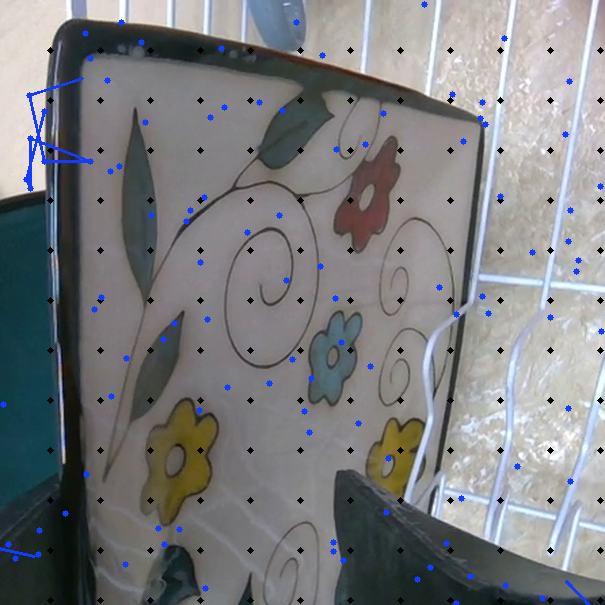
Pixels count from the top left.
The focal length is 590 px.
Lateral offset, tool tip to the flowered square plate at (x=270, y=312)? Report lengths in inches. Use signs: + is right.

0.6

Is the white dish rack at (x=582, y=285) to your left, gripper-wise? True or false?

False.

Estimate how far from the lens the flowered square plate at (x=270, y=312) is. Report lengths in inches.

6.1

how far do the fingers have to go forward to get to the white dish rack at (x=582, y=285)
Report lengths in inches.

5.1

